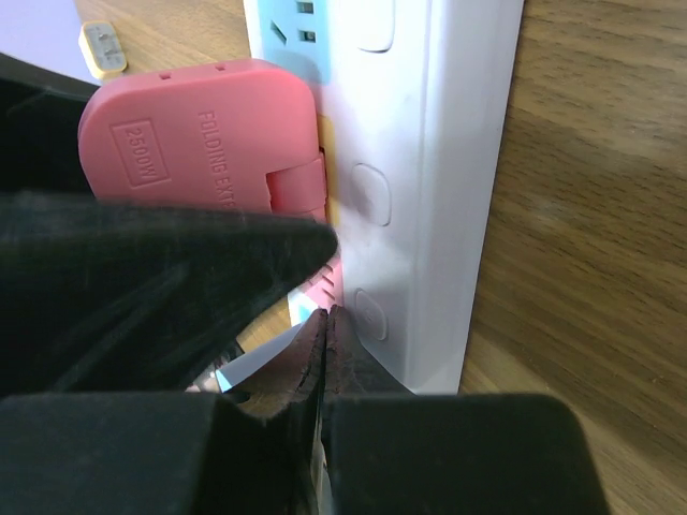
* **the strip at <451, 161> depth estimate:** 94 millimeters
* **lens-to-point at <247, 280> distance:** 96 millimeters
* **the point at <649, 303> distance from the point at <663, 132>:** 37 millimeters
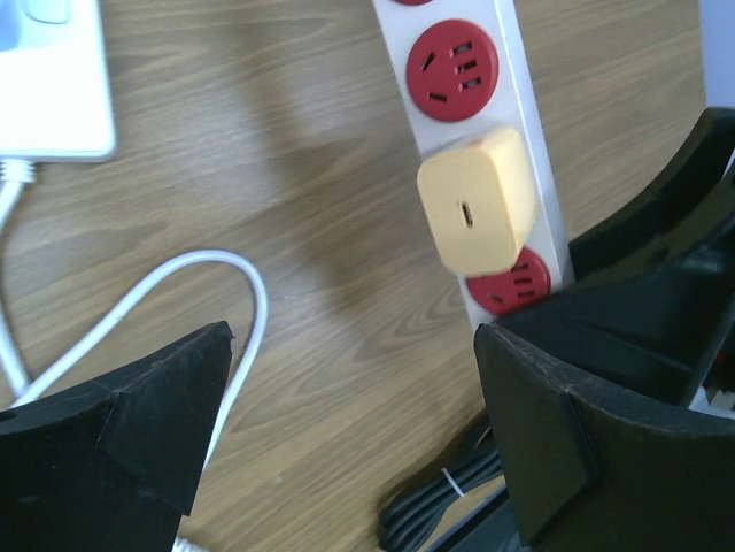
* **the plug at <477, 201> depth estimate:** 142 millimeters
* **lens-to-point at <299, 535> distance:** 308 millimeters
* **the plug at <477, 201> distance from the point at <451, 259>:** 22 millimeters
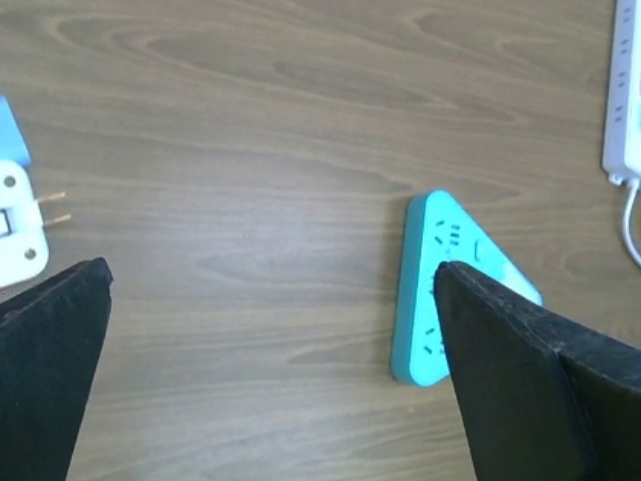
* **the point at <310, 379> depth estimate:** 435 millimeters
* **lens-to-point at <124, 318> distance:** 368 millimeters
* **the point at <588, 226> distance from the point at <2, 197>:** 545 millimeters
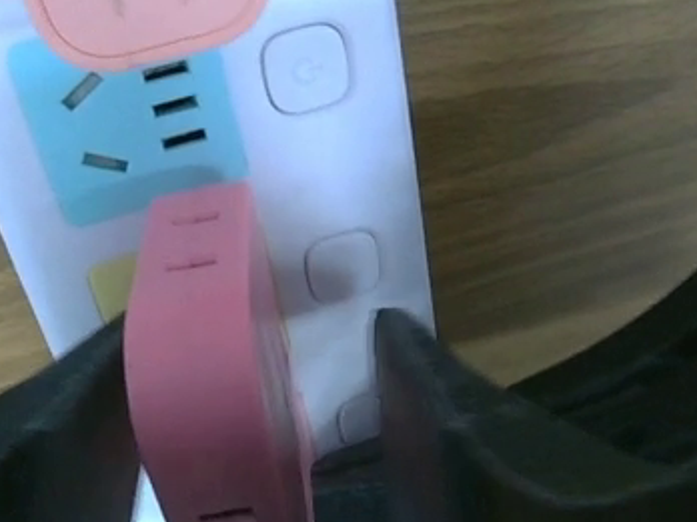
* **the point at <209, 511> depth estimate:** 101 millimeters
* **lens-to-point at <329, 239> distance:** 154 millimeters
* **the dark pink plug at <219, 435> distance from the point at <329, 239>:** 65 millimeters
